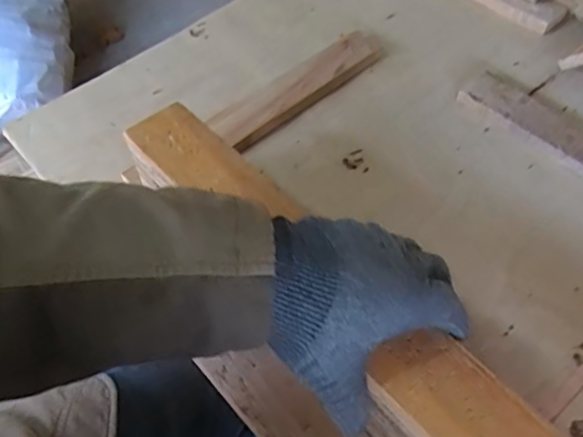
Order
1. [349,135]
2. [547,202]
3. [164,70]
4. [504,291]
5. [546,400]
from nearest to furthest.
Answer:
[546,400]
[504,291]
[547,202]
[349,135]
[164,70]

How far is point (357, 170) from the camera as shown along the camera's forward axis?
22.87 inches

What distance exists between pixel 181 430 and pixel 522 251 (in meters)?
0.36

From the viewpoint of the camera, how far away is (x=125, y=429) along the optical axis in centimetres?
45.9

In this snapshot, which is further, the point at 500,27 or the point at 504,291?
the point at 500,27

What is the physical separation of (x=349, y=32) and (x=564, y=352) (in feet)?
1.47

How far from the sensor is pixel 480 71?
2.130 feet

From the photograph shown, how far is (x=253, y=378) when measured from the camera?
0.44 meters

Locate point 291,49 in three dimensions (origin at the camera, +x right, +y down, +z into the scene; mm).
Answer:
(1, -220, 705)

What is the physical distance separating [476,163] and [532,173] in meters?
0.06

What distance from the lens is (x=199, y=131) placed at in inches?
18.13

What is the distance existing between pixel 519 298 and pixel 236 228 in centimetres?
32.2

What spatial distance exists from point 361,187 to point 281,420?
256 millimetres

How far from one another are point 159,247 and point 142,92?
1.444ft

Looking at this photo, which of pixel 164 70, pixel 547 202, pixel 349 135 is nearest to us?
pixel 547 202

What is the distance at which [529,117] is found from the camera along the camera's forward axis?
59.3cm

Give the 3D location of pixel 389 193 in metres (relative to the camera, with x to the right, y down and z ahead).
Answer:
(0.102, -0.026, 0.565)

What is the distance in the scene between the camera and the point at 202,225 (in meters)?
0.28

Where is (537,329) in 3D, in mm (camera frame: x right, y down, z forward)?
(218, 98, 474)

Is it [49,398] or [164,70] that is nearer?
[49,398]

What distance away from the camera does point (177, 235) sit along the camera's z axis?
10.89 inches

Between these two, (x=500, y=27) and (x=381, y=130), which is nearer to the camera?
(x=381, y=130)

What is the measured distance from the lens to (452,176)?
0.57 meters
